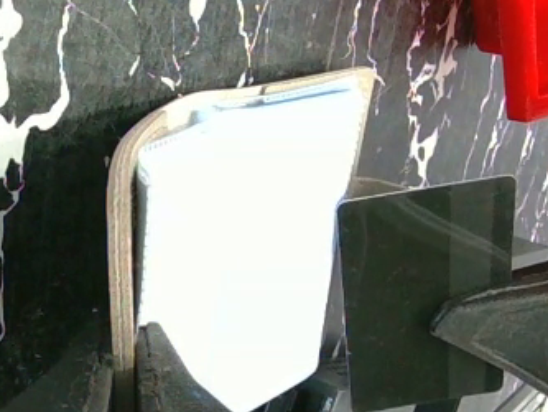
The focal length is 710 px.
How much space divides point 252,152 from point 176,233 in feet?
0.107

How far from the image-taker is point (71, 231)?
155 mm

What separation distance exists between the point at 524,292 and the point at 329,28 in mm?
104

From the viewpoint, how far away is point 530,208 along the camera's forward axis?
51.6 cm

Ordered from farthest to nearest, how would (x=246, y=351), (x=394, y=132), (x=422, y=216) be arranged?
(x=394, y=132) > (x=422, y=216) > (x=246, y=351)

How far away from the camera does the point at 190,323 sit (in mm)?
181

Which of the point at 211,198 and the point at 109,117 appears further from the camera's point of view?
the point at 211,198

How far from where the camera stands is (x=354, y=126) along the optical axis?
0.228 metres

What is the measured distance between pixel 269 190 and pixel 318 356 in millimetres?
87

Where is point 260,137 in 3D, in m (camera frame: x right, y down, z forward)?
(-0.004, -0.018, 0.189)

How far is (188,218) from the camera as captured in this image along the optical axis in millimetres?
171

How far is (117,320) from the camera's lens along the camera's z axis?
126 millimetres

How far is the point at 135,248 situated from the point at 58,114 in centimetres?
3.4

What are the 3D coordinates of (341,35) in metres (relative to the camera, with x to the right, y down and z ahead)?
(0.019, -0.052, 0.231)

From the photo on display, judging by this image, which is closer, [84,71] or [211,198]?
[84,71]

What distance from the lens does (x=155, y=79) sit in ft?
0.539

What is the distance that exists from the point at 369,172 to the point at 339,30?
0.222 feet

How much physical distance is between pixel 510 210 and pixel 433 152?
9.1 cm

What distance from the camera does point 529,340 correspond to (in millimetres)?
248

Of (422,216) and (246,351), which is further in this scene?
(422,216)

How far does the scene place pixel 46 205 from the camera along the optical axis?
0.146m

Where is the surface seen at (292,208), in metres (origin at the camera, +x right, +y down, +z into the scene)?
(0.004, 0.001, 0.209)

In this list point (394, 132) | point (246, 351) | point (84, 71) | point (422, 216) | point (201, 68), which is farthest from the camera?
point (394, 132)
